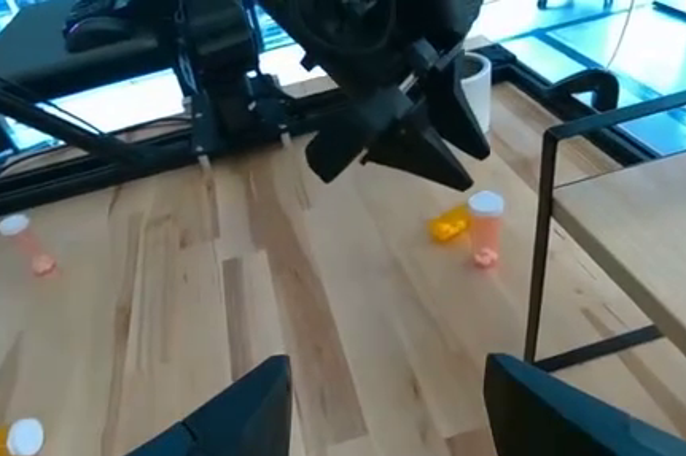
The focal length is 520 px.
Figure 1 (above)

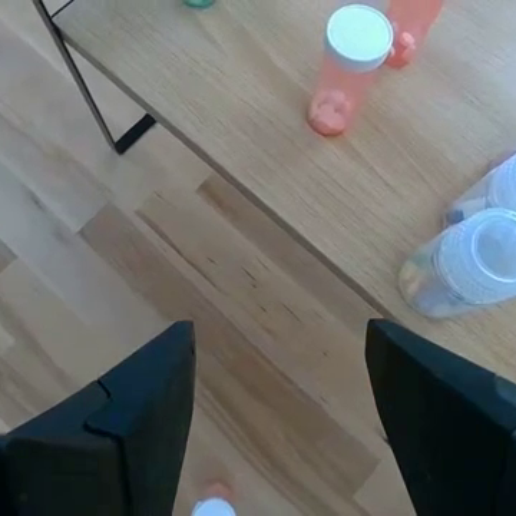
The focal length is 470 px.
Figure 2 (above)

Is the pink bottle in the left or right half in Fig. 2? right
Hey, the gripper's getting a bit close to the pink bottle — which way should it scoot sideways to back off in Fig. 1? left
